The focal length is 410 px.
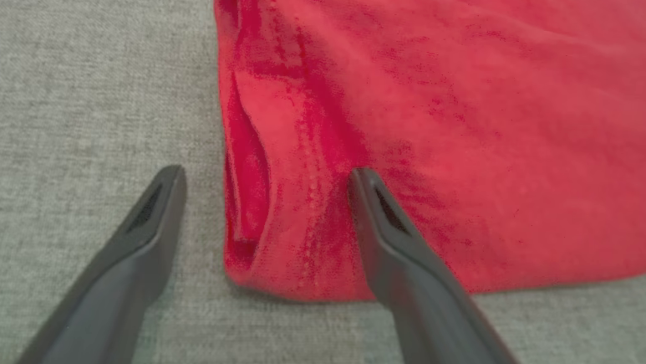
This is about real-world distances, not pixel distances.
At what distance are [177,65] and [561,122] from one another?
11.7cm

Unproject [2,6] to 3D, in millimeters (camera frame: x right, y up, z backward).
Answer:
(-101, 56, -110)

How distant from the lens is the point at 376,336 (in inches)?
3.88

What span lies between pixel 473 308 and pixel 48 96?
0.112 metres

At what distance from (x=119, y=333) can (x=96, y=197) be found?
0.040 meters

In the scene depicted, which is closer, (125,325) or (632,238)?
(125,325)

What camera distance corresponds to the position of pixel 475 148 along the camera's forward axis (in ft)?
0.397

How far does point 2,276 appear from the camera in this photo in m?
0.078

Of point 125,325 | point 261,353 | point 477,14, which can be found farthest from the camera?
point 477,14

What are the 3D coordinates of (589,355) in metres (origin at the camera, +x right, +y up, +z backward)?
(0.065, -0.043, -0.113)

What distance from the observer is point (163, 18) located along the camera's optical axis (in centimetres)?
12.5

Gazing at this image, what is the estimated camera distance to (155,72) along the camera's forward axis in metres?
0.113

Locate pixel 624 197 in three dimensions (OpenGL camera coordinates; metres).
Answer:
(0.086, -0.004, -0.132)

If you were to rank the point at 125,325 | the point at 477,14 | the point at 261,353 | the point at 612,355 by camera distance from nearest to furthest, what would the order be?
the point at 125,325
the point at 261,353
the point at 612,355
the point at 477,14

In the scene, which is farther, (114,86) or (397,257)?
(114,86)

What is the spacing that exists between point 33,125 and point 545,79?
0.153 metres

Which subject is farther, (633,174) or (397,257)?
(633,174)

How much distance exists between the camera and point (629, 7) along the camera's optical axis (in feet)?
0.658

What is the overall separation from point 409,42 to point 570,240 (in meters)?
0.068

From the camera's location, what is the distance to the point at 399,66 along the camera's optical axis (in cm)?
11.7

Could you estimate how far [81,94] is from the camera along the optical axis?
0.338ft

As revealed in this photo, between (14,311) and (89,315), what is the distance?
0.101 feet

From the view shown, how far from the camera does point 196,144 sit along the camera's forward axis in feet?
0.349
